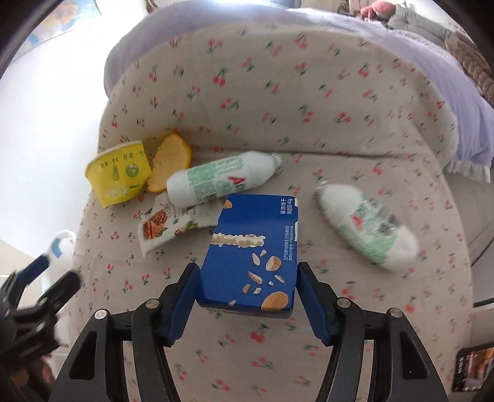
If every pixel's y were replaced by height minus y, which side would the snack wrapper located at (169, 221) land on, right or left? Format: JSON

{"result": "left"}

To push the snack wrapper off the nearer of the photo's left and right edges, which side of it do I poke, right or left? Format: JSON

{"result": "right"}

